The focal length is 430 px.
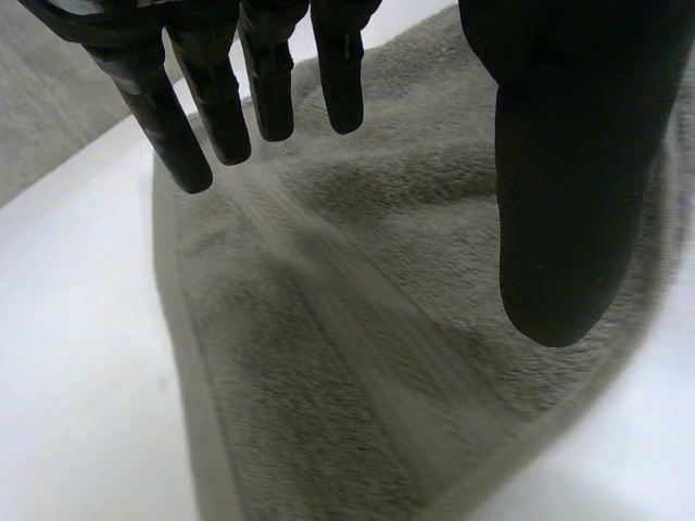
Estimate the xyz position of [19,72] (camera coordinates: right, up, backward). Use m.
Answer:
(-0.412, 0.241, -0.529)

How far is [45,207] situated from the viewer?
1.589 ft

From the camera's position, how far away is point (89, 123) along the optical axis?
0.59 metres

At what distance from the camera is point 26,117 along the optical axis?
1.786ft

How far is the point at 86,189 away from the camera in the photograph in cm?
47.9

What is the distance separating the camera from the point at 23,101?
53.8cm

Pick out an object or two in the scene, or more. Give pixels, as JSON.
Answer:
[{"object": "flat cloth", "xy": [358, 347]}]

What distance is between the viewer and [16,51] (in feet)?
1.72

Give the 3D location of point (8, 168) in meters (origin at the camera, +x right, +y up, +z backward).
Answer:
(-0.438, 0.123, -0.544)

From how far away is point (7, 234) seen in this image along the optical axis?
46.8 centimetres

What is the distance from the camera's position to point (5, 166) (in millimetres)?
541
